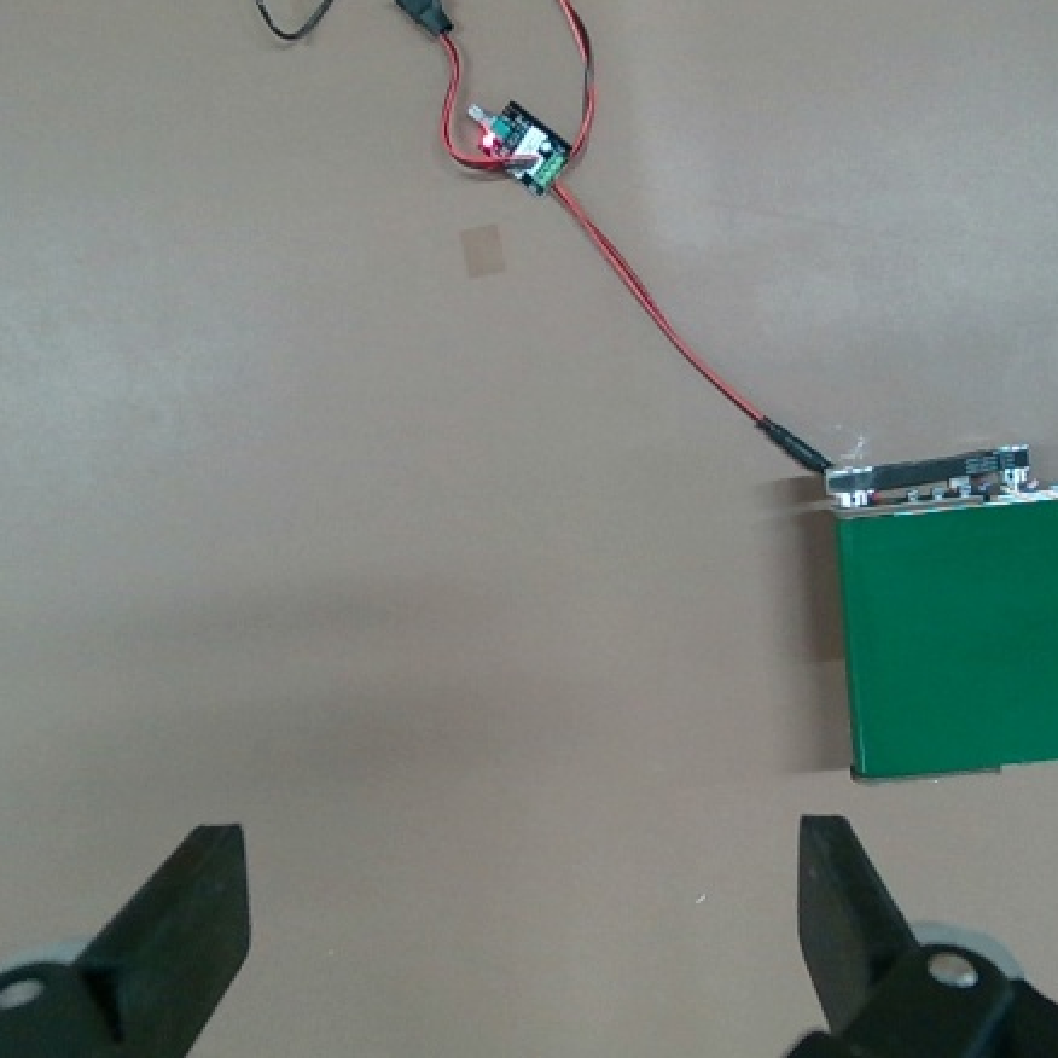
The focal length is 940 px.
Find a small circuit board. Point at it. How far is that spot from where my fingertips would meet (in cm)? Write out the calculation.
Where the fingertips would meet: pixel (528, 842), depth ≈ 16.4 cm
Small circuit board: pixel (513, 134), depth ≈ 55.9 cm
Forward = object depth - fingertip depth = 55.9 - 16.4 = 39.5 cm
Right of the fingertips ≈ -3.4 cm
Down from the fingertips ≈ -27.4 cm
Total distance = √(forward² + right² + down²) = √(39.5² + (-3.4)² + (-27.4)²) = 48.2 cm
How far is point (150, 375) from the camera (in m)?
0.590
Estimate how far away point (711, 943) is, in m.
0.611
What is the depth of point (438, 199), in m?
0.572
